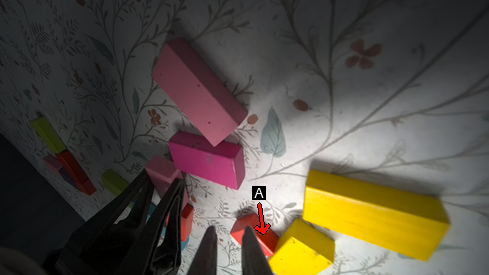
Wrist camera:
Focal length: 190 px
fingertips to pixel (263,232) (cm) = 8.2
